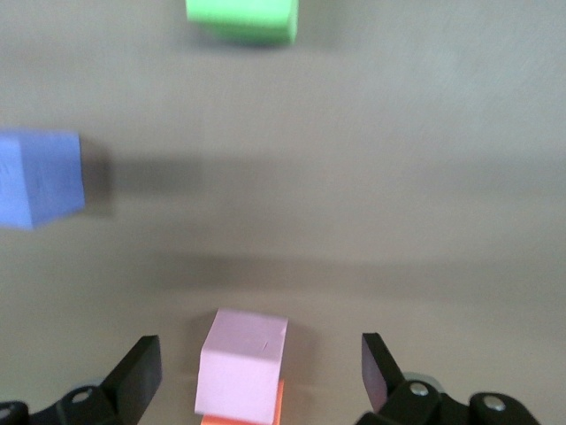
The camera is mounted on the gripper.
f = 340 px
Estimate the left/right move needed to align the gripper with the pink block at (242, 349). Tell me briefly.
Close to 20 millimetres to the left.
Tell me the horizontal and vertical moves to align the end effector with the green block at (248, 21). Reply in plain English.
10 millimetres to the left and 168 millimetres up in the gripper frame.
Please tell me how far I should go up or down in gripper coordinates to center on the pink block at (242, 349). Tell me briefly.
It's 51 millimetres down.
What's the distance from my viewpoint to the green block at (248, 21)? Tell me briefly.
202 millimetres.
